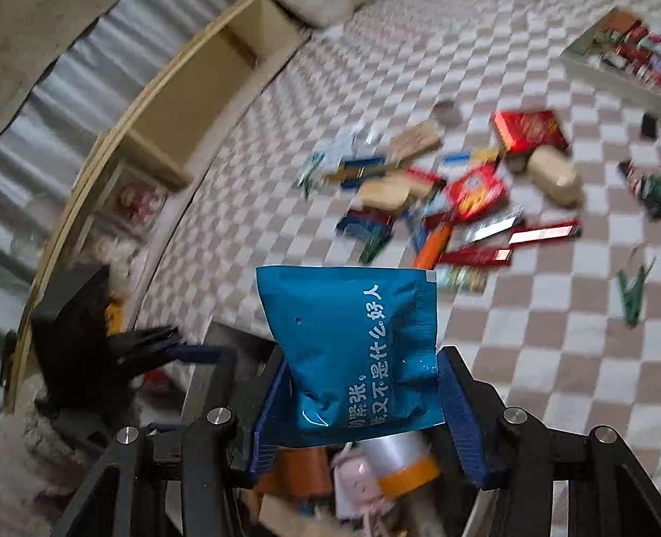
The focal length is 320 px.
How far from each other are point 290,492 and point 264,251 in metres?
0.381

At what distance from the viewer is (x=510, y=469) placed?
54mm

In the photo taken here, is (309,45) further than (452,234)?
Yes

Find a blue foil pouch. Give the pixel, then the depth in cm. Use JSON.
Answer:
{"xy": [348, 335], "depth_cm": 10.2}

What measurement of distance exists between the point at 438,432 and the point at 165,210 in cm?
90.9

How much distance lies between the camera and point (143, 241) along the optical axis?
0.828 meters

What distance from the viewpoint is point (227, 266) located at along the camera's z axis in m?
0.575

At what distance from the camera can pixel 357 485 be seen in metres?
0.203

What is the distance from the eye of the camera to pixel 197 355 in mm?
253

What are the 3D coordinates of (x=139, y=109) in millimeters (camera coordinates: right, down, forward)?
(-505, -403, 661)

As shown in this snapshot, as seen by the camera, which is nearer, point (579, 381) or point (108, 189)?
point (579, 381)

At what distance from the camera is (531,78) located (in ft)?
1.247

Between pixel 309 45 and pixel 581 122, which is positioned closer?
pixel 581 122

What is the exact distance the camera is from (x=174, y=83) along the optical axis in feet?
3.033

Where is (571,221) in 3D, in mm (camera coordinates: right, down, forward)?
(241, -49, 260)

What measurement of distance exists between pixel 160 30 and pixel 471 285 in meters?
1.353

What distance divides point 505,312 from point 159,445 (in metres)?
0.297

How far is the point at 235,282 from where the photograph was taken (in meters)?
0.538
